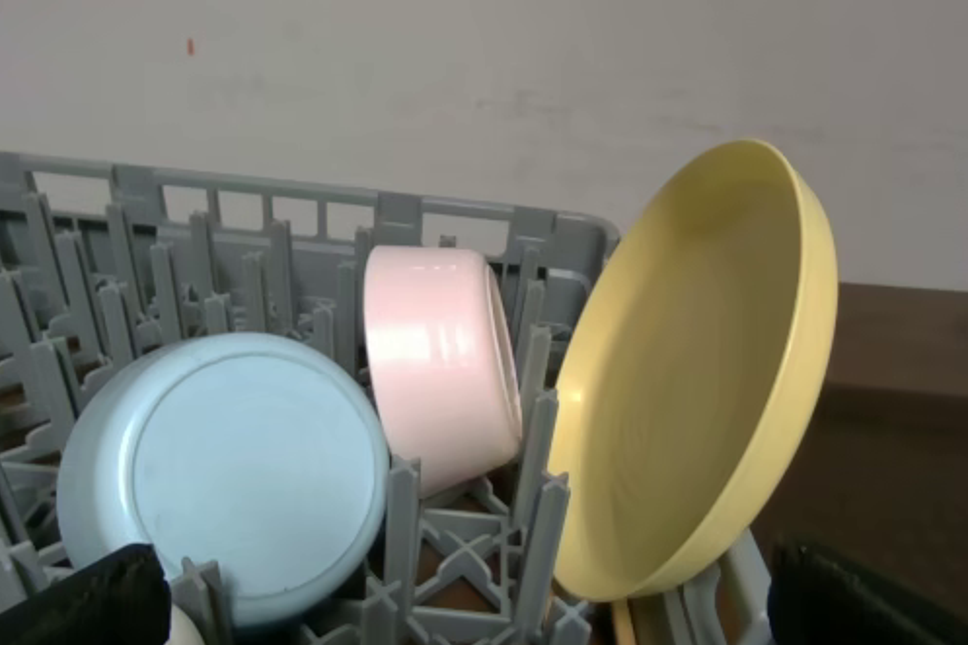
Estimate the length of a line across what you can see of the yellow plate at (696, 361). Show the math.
Real size ≈ 16.2 cm
Edge pixels: (608, 598), (775, 151)
Apparent size = √((775 - 608)² + (598 - 151)²) = 477 px
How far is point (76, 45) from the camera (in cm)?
52.0
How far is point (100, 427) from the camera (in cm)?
20.0
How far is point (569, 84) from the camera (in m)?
0.541
